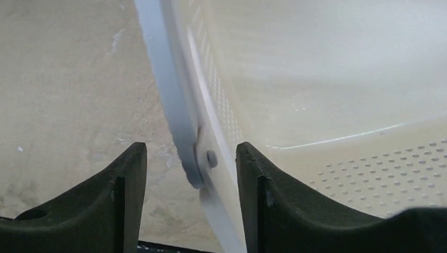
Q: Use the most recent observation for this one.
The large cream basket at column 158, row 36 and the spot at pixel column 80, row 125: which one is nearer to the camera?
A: the large cream basket at column 158, row 36
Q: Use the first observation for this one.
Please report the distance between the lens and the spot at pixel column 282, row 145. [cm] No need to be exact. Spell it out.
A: thirty-six centimetres
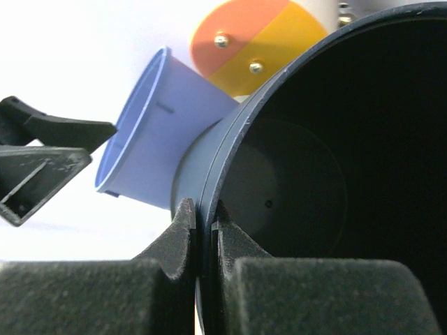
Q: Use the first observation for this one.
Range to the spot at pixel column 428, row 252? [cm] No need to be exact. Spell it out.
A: three centimetres
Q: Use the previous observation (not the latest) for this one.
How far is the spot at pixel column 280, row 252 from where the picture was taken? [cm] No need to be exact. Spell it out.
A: seven centimetres
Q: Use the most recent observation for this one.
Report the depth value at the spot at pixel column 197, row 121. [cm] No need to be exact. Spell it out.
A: forty centimetres
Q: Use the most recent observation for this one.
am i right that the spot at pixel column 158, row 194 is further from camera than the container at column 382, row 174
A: yes
